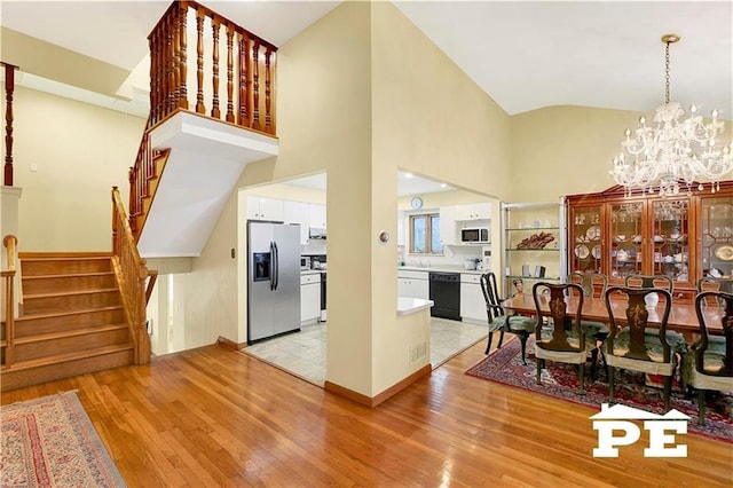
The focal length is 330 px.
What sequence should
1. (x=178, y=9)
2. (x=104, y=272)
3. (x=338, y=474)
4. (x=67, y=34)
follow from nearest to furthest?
(x=338, y=474) → (x=178, y=9) → (x=67, y=34) → (x=104, y=272)

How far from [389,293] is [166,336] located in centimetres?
626

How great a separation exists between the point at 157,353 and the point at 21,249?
3185 mm

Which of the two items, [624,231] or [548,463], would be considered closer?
[548,463]

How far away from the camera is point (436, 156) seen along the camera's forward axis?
3795 mm

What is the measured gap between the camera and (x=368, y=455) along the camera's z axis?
2.26 m

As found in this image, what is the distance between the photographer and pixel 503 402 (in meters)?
3.00

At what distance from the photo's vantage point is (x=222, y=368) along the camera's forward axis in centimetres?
387

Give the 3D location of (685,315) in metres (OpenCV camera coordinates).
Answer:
(2.97, 0.67, 3.10)

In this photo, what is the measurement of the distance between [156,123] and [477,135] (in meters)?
4.01

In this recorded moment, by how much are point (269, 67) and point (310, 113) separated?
3.40 ft

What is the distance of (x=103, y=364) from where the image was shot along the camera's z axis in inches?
147

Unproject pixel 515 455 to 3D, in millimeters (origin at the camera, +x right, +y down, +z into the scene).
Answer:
(1012, 1430, 2250)

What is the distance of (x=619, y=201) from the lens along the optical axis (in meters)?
4.86

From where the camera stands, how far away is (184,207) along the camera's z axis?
4445mm

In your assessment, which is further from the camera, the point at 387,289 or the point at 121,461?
the point at 387,289

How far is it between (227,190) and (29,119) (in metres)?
3.54

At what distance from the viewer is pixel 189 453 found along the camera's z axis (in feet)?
7.49

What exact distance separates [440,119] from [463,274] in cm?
311

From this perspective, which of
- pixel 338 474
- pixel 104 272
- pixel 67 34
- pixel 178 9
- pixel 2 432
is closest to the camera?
pixel 338 474

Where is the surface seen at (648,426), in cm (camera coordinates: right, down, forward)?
(219, 142, 258)

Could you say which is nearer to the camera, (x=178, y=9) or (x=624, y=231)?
(x=178, y=9)

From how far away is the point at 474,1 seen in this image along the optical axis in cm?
299
